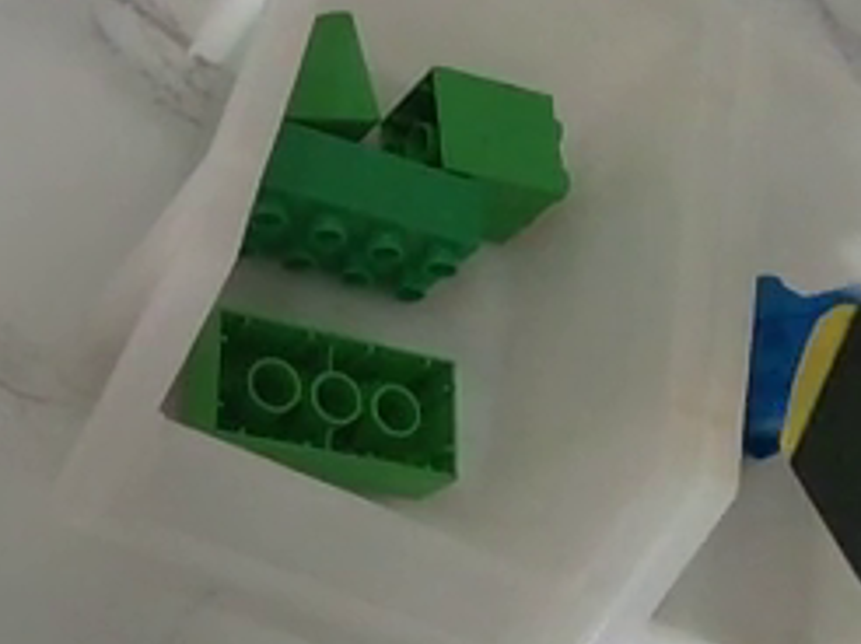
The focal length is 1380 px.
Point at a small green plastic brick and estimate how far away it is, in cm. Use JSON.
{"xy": [491, 131], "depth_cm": 36.3}
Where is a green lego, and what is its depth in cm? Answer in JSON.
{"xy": [337, 103], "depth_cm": 33.9}
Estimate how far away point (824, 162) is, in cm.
39.3
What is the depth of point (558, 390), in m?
0.347
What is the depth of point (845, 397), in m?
0.274
